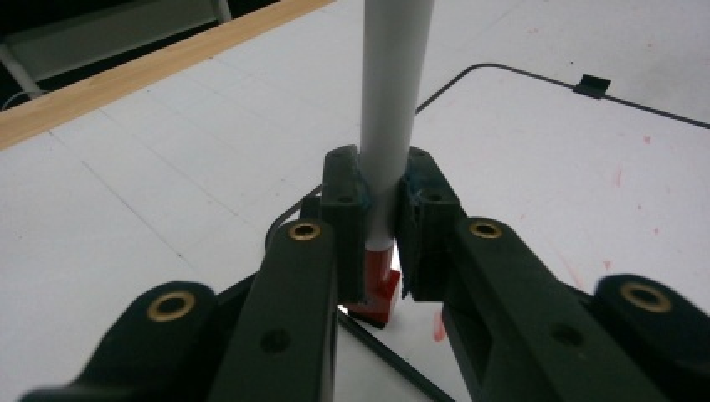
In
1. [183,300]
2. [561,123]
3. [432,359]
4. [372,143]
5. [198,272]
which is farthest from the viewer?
[561,123]

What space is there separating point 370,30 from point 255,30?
0.332 meters

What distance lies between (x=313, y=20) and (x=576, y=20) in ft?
0.744

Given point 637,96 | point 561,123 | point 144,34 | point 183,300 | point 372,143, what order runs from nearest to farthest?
1. point 183,300
2. point 372,143
3. point 561,123
4. point 637,96
5. point 144,34

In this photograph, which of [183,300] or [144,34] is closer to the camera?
[183,300]

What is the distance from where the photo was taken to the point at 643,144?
0.611ft

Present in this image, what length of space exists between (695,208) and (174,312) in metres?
0.203

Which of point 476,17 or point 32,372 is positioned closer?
point 32,372

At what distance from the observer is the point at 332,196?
0.085m

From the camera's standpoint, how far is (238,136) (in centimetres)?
21.4

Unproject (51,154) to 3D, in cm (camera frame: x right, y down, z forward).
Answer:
(-17.6, -2.7, 20.9)

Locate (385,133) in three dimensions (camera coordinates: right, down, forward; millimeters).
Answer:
(7, -16, 88)

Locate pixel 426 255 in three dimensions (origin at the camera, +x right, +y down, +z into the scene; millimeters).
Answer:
(16, 13, 85)

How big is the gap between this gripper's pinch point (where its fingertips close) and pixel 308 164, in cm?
9.2

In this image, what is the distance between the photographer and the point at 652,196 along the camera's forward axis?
6.38 inches

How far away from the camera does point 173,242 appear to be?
6.37 inches

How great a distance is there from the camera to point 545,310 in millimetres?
56

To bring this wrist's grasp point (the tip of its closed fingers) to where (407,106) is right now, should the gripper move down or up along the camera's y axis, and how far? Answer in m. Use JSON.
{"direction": "up", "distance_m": 0.017}

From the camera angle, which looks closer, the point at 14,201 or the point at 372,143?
the point at 372,143

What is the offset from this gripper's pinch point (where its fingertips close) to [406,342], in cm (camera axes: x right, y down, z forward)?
(1.3, 5.3, 1.6)

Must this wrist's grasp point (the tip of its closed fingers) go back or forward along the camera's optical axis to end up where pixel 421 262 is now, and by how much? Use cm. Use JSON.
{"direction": "back", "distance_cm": 2.2}

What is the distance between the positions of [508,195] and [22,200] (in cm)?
24.1

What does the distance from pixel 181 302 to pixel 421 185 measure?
57mm

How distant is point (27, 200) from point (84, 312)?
0.289 feet

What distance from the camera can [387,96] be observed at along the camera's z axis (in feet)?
0.267

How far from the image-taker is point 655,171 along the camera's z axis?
173 millimetres

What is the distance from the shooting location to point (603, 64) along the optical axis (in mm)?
253
